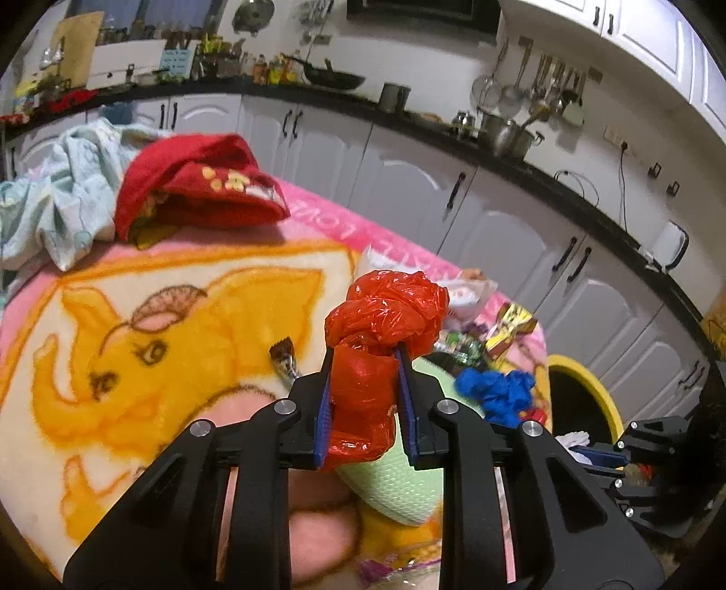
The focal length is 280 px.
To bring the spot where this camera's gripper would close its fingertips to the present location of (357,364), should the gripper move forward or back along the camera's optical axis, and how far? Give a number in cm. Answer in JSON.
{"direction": "back", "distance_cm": 3.6}

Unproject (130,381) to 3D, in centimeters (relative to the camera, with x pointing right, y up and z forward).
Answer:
(-17.4, -7.0, 14.6)

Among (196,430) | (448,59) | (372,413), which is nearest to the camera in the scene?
(196,430)

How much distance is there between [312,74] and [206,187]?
114.9 centimetres

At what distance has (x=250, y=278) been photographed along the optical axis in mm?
276

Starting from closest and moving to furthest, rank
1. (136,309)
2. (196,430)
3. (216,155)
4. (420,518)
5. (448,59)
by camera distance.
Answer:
(196,430) → (420,518) → (136,309) → (216,155) → (448,59)

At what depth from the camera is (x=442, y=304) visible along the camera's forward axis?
0.144 meters

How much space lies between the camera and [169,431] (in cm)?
13.6

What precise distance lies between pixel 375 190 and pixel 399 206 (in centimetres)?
10.9

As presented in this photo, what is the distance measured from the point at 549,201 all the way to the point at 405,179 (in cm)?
47.0

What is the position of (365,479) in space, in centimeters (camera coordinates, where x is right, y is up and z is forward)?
(0.1, -11.2, 13.6)

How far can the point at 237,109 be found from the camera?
1.127 metres

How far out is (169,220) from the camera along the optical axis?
0.300 meters

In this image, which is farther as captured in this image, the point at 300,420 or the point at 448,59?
the point at 448,59

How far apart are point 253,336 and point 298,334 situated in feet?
0.131

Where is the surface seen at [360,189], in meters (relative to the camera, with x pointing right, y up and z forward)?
(-0.009, 0.367, 0.993)

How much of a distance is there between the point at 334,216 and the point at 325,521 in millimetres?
419

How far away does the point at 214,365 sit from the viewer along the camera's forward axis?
19.0cm

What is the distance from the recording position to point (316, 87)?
1.052 m

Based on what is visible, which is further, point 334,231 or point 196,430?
point 334,231

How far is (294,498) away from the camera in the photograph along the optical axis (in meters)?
0.134

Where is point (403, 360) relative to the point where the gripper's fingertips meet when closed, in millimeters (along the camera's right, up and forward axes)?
(15, 8, -29)

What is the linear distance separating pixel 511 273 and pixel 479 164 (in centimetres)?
35.2

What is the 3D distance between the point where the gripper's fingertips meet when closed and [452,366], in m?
0.141

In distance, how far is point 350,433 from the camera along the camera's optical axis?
0.321ft

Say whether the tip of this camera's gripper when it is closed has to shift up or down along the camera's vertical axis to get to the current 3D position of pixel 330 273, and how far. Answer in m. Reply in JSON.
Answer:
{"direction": "up", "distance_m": 0.052}
